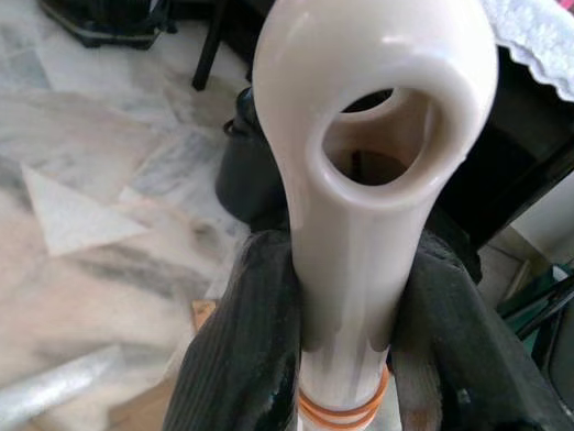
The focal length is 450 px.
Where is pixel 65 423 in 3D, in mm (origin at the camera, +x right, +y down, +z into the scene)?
(-361, 341, 730)

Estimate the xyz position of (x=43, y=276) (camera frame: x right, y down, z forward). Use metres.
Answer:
(-0.460, 0.116, 0.858)

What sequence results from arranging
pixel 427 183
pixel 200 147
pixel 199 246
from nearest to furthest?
pixel 427 183, pixel 199 246, pixel 200 147

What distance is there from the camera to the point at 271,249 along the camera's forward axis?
8.3 centimetres

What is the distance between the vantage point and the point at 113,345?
2.745 feet

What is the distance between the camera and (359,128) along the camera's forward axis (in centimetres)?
6.9

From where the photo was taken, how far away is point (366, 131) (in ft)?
0.226

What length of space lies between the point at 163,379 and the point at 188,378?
85.6 cm

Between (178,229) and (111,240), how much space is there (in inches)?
6.10

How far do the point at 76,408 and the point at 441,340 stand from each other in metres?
0.842

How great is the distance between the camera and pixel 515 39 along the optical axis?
96.2cm

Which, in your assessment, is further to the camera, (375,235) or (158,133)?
(158,133)

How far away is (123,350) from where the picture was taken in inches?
33.08

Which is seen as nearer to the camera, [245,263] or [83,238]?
[245,263]

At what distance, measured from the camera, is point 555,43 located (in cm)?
92.4

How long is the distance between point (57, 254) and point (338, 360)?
0.928 metres

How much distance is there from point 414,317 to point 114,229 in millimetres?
990

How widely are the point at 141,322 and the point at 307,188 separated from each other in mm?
896

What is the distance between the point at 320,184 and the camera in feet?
0.201

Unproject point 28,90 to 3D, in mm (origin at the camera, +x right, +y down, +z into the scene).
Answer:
(-622, -300, 1104)

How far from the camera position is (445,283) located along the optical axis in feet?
0.234

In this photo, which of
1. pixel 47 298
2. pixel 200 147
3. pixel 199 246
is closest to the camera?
pixel 47 298
